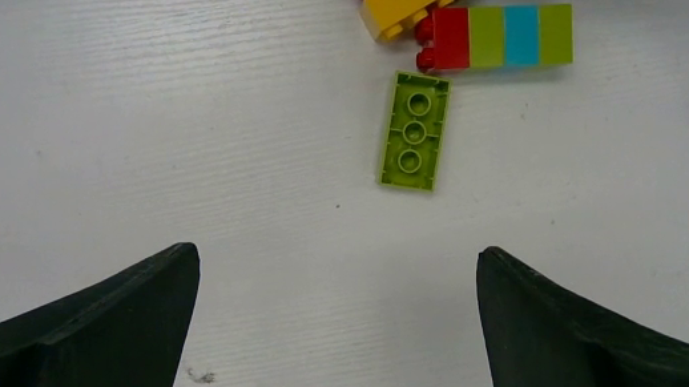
<question>If things can only be pushed rightward in the camera's view, which of the yellow brick near (x=391, y=9) or the narrow green brick near (x=553, y=16) should be pushed to widen the gap between them?</question>
<answer>The narrow green brick.</answer>
<question>From the camera, which is not to the left of the other, the narrow green brick near (x=553, y=16) or the yellow brick near (x=391, y=9)?</question>
<answer>The narrow green brick.</answer>
